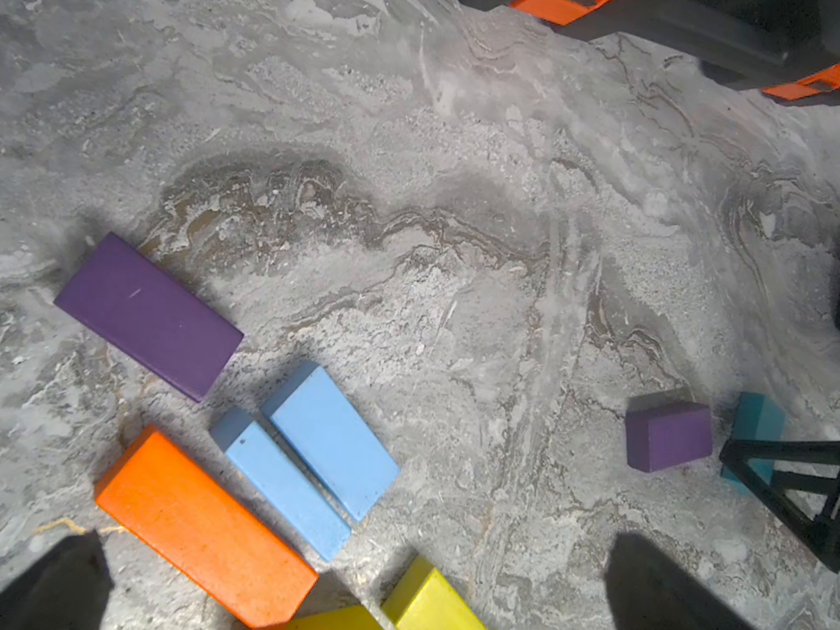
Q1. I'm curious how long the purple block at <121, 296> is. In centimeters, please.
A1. 5.8

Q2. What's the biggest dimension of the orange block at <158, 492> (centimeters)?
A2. 8.9

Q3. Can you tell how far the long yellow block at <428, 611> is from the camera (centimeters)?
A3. 23.8

